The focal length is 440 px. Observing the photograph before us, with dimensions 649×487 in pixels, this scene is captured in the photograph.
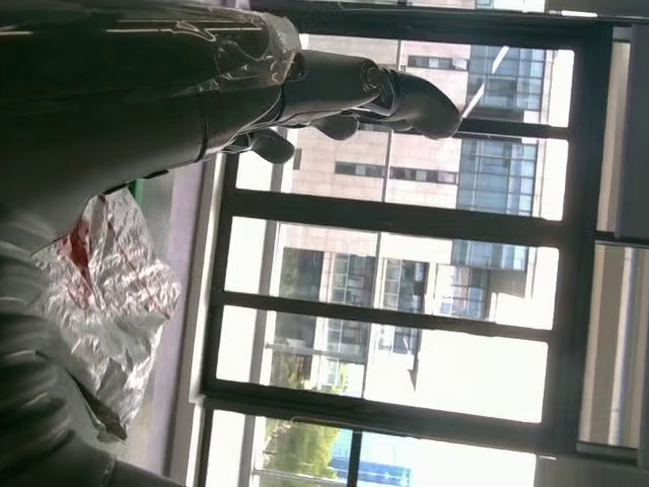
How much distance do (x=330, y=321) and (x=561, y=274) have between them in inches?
50.61

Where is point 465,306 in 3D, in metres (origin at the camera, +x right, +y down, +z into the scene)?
(0.783, 0.351, 2.405)

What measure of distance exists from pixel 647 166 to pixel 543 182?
0.480m

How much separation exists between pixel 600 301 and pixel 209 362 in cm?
221.2

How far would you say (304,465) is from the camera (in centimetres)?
251.9

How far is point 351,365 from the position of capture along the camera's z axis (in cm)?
250.5

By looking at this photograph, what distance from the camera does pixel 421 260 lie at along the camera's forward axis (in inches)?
97.60

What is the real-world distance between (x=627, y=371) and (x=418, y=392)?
106.7 cm

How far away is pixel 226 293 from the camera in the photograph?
2.678 metres

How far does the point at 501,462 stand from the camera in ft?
7.487

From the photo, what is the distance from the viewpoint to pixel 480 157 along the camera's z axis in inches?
95.84

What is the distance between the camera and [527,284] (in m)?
2.342

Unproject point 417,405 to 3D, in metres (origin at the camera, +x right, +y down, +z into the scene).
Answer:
(0.515, 0.896, 2.407)

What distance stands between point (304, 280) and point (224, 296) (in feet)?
1.660

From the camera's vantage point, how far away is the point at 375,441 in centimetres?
242.8

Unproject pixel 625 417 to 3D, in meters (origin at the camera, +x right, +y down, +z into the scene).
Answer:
(1.530, 0.885, 2.166)

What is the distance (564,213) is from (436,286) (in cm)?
78.1

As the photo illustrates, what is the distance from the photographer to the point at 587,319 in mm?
2219
